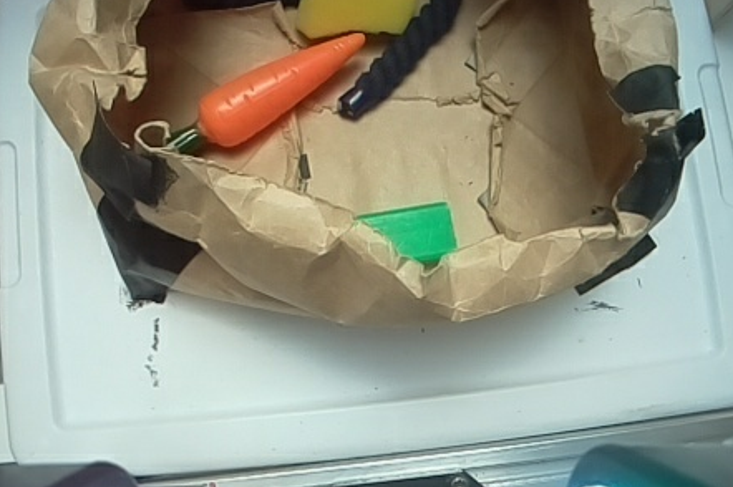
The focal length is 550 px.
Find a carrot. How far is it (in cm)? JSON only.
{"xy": [276, 90], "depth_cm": 27.8}
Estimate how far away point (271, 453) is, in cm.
28.8
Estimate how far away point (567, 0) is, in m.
0.289
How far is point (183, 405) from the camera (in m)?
0.291
